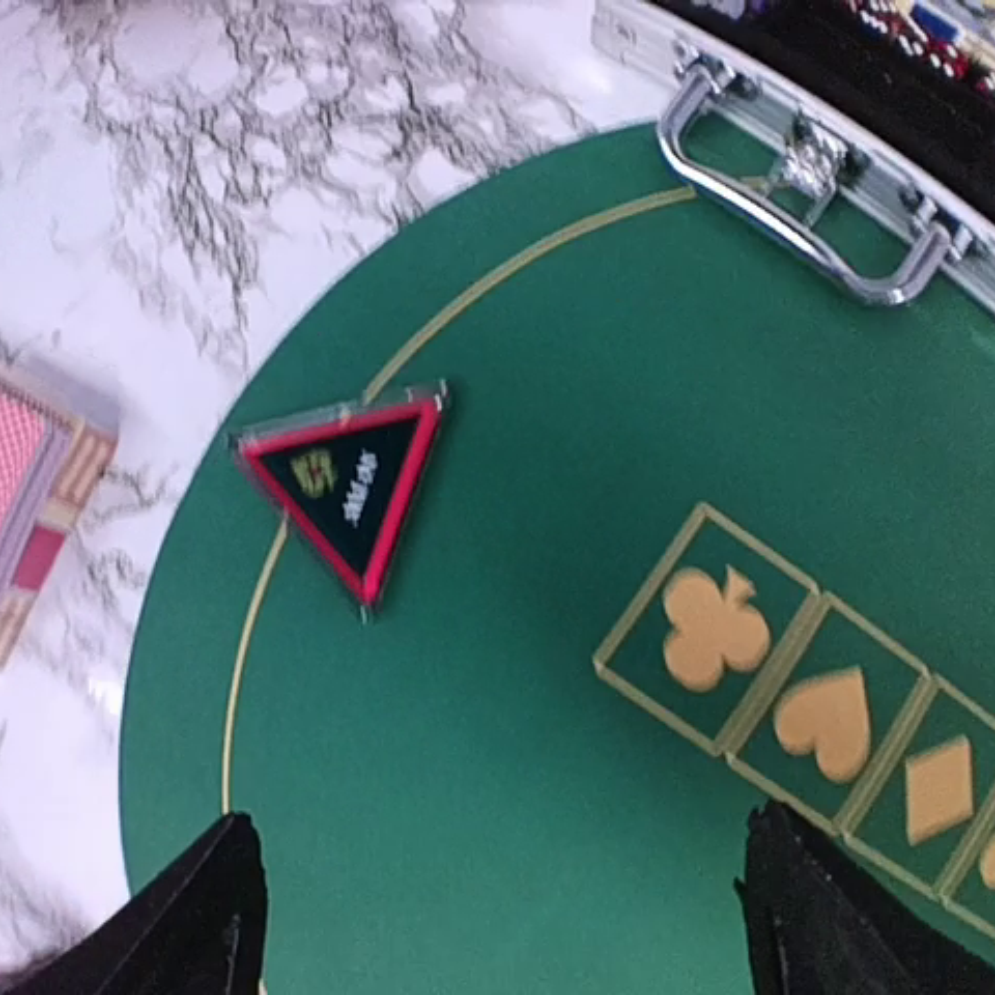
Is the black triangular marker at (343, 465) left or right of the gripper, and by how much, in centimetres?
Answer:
4.5 centimetres left
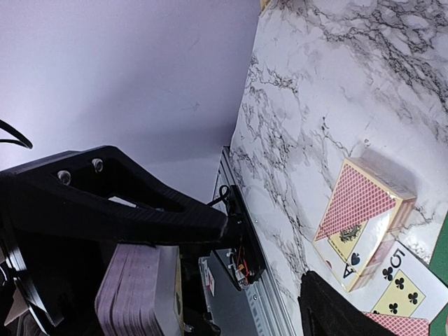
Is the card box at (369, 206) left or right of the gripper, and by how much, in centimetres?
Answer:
10.6 centimetres right
